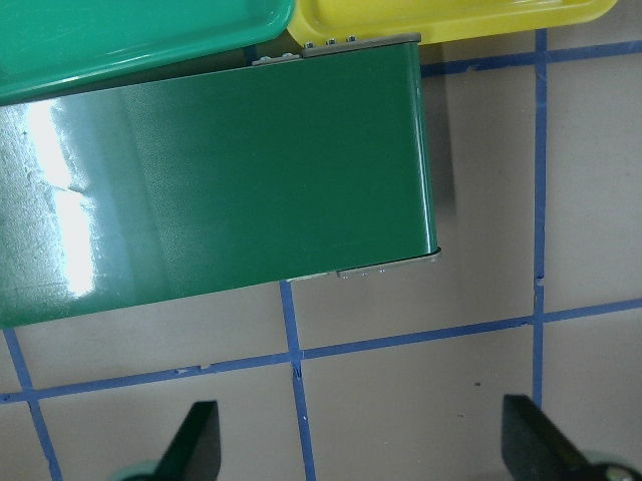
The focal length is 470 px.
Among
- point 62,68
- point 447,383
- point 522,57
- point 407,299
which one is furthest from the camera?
point 447,383

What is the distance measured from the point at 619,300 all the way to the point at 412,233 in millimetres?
259

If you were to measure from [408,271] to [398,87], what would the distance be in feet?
0.574

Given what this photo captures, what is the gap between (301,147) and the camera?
1.055ft

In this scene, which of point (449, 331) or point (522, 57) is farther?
point (449, 331)

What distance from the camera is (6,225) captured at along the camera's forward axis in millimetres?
318

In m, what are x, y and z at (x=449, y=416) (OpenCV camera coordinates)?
(0.129, 0.179, 0.475)

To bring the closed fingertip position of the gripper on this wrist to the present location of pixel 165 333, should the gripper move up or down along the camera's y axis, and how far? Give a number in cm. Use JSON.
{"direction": "down", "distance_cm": 2.7}

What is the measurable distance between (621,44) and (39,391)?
59.8 cm

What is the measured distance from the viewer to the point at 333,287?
42.6 centimetres

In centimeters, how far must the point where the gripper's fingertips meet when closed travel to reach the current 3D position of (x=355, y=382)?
30.6

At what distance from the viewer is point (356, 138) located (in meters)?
0.323

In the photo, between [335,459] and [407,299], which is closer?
[407,299]

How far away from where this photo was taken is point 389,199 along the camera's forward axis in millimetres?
334

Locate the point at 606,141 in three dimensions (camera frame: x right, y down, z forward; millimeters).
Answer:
(250, -87, 410)

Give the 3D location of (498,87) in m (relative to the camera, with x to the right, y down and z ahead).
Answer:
(0.146, -0.128, 0.390)

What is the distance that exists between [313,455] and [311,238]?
25.9 centimetres

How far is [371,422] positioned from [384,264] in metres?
0.205

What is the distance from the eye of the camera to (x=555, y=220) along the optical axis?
42.7 centimetres

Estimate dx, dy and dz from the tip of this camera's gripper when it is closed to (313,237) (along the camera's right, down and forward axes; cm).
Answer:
(-1.9, -6.0, 17.6)

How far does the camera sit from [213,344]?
16.98 inches

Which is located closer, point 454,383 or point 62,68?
point 62,68

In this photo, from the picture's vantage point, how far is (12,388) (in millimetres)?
426

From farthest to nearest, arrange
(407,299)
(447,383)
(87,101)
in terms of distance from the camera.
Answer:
(447,383) > (407,299) > (87,101)

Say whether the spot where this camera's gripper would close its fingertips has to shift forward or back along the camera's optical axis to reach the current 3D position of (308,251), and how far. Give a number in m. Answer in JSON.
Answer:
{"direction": "forward", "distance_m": 0.178}

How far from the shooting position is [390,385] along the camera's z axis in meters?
0.459

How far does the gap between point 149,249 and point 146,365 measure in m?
0.155
